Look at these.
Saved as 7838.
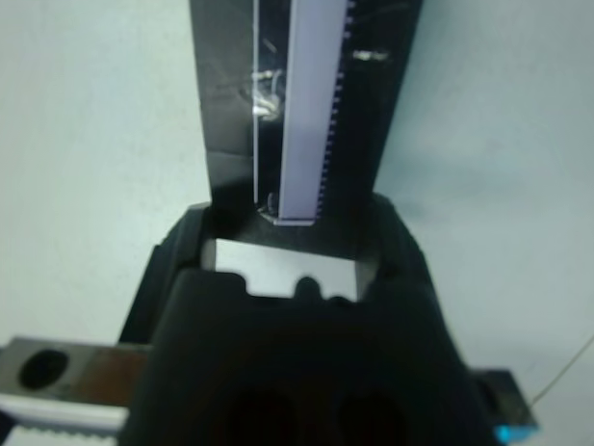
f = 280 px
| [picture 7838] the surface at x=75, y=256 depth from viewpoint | 16 centimetres |
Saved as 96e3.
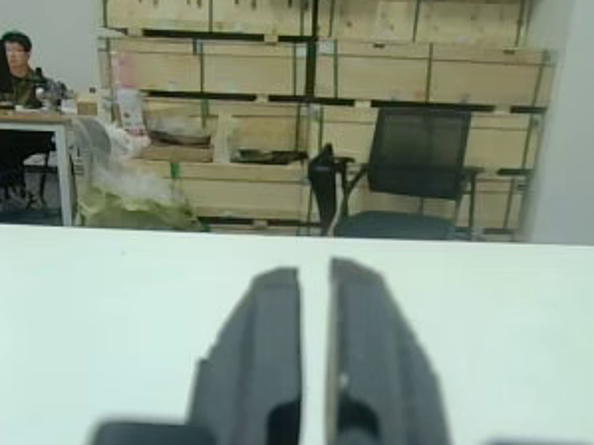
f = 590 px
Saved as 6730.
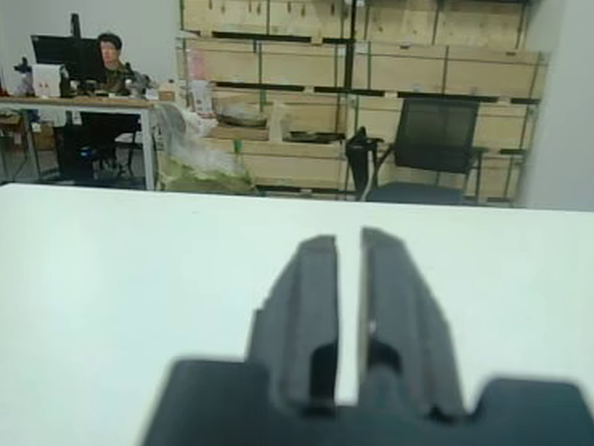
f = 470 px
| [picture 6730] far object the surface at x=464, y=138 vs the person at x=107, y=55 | the person at x=107, y=55 |
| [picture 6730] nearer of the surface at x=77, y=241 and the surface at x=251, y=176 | the surface at x=77, y=241 |
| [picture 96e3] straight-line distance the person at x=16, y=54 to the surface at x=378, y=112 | 235 centimetres |
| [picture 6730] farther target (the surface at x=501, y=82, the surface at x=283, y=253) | the surface at x=501, y=82 |
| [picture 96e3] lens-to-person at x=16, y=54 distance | 393 centimetres |
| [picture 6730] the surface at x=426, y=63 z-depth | 319 centimetres |
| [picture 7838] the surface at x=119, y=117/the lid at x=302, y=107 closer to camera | the lid at x=302, y=107 |
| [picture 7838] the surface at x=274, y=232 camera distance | 10 centimetres |
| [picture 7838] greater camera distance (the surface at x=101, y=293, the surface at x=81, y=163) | the surface at x=101, y=293 |
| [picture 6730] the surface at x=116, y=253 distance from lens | 49 centimetres |
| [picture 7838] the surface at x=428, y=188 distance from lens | 14 centimetres |
